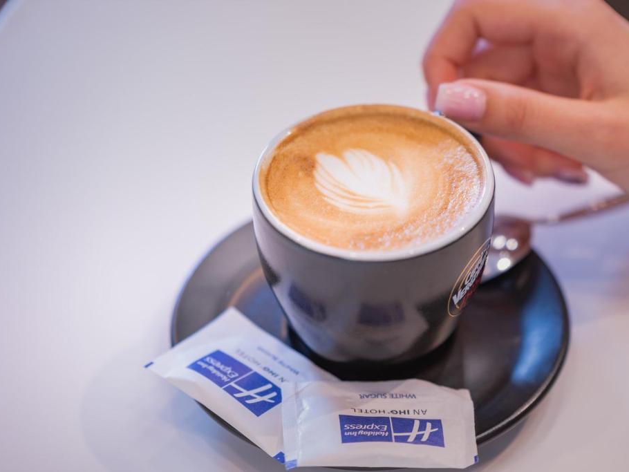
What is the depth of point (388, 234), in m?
0.325
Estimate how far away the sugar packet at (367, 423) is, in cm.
31.3
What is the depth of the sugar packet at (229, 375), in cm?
33.1
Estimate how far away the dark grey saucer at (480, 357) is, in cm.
36.0
